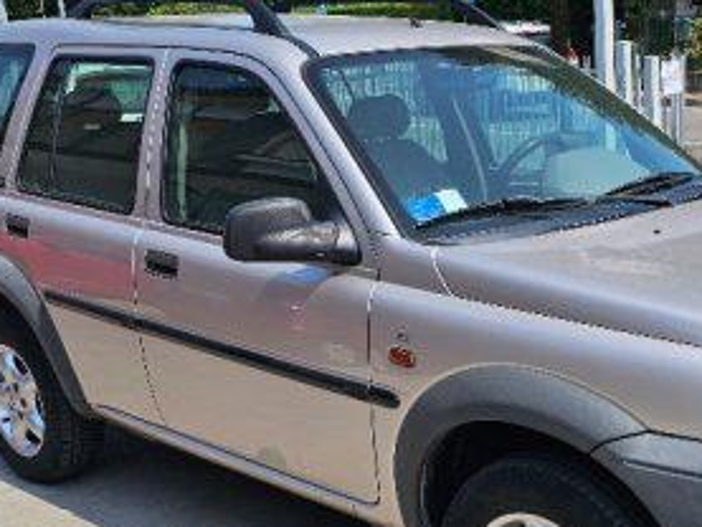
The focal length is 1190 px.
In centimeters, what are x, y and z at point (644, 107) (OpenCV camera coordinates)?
(241, -128, 971)

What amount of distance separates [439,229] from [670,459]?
1.00 metres

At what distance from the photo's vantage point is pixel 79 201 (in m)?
4.42

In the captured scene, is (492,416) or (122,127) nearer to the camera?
(492,416)

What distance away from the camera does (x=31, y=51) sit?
4818mm

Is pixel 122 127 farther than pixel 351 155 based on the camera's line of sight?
Yes

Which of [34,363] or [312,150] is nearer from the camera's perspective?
[312,150]

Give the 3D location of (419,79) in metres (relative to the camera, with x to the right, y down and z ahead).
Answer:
(0.22, -0.56, 3.74)

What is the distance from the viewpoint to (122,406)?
172 inches

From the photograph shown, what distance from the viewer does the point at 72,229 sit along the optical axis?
14.4 feet

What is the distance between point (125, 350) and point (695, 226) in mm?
2022

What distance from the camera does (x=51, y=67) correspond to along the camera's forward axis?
467 cm

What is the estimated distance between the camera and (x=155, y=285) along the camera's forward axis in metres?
3.97

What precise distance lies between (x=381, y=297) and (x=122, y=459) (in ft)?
8.00

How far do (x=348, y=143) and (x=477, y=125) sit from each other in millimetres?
488

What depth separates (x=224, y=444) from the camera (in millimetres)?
3904

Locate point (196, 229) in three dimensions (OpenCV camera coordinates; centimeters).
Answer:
(-48, -10, 385)

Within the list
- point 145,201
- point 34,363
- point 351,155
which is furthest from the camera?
point 34,363

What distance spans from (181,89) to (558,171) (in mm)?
1249

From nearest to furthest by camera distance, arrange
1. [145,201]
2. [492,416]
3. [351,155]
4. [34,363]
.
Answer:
[492,416] → [351,155] → [145,201] → [34,363]

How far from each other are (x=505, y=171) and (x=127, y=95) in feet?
4.60

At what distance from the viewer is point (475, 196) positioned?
11.1 ft

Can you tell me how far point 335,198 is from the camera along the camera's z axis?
3360 mm
